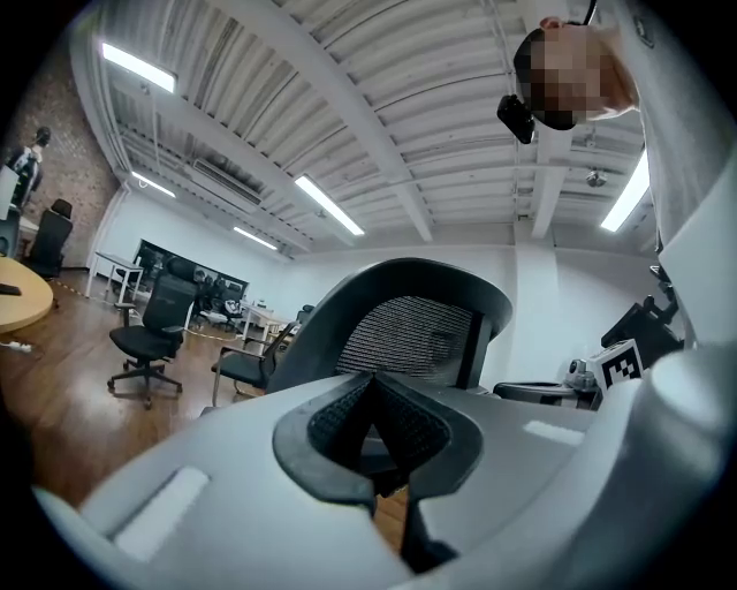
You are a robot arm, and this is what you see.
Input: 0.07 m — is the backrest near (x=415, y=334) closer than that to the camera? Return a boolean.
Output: false
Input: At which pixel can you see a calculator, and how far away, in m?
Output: not in frame
